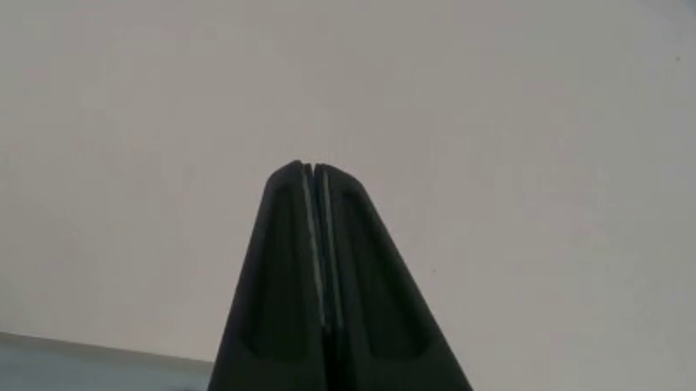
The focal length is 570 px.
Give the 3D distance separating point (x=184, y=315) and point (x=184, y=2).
26.9 cm
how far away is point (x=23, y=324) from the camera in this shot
25.9 cm
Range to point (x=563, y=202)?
40.9 cm
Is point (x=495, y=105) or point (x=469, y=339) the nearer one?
Point (x=469, y=339)
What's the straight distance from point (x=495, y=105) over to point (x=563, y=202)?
9.5 cm
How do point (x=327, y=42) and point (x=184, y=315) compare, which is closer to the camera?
Point (x=184, y=315)
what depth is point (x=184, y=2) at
43.9 cm
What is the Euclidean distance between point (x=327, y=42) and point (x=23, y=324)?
30.3 cm
